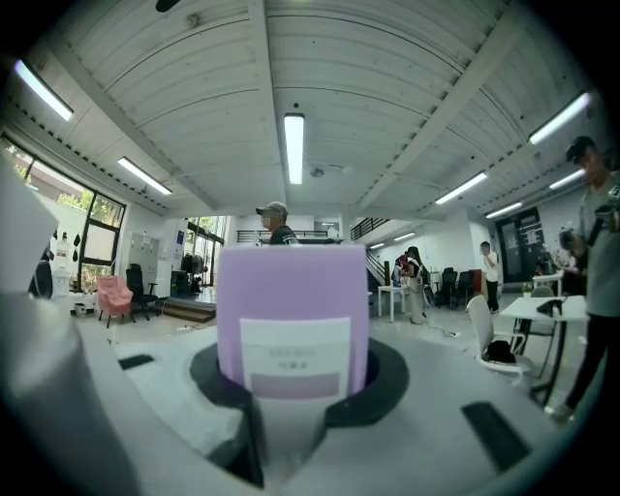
### how about the point at [351, 123], is it farther than 3 m from the camera
Format: JSON
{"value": false}

### Can you estimate how far the point at [414, 315] is from the point at [351, 123]? [m] Format: JSON
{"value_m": 3.51}

### How far are the point at [397, 249] and the point at [188, 205] from each other? [m] Format: JSON
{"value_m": 6.86}

### So how far is the point at [353, 190] from the point at [167, 210]? [m] Format: JSON
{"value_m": 5.24}

### More than 2 m between the camera and the point at [167, 210]? Format: JSON
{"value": true}

